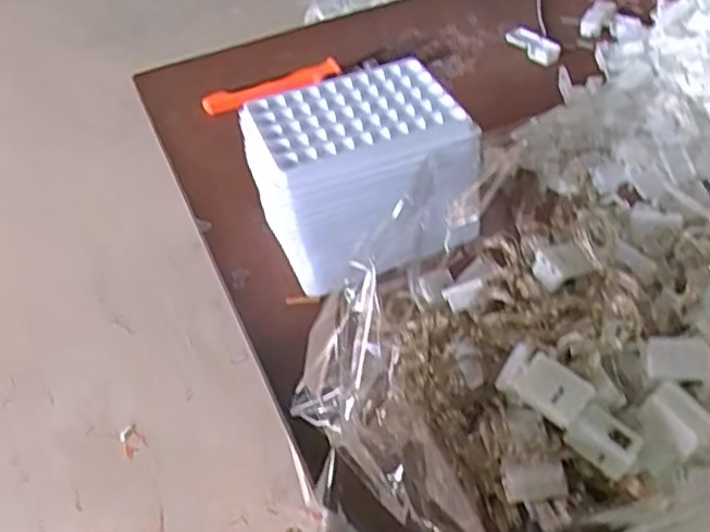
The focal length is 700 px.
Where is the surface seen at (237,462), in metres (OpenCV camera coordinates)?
(-0.200, 0.335, 1.198)

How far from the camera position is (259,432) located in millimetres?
1244

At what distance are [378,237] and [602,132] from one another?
215mm

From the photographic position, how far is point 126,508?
1149mm

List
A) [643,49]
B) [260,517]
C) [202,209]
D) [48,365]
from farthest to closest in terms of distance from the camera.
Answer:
[48,365] → [260,517] → [643,49] → [202,209]

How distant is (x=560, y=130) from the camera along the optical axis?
559 mm

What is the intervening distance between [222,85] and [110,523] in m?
0.795

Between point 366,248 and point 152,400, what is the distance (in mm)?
986

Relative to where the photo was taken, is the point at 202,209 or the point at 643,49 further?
the point at 643,49

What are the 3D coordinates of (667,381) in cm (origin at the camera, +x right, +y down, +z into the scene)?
(12.7, 4.7, 28.6)

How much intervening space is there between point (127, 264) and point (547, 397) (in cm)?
156.6

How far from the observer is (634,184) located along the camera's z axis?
1.669ft

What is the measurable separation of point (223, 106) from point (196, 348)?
2.824ft

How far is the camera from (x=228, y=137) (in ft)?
1.983

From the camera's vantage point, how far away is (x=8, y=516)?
1.152 m

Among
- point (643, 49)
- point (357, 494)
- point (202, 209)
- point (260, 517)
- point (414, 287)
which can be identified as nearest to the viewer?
point (357, 494)

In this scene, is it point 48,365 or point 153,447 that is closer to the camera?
point 153,447

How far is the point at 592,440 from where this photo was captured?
281 mm

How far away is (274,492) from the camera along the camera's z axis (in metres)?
1.141

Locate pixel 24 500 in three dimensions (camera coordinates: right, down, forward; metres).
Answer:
(-0.548, 0.389, 1.168)

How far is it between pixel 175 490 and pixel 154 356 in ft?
1.081

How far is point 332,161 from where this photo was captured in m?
0.409

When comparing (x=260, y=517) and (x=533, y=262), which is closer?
(x=533, y=262)
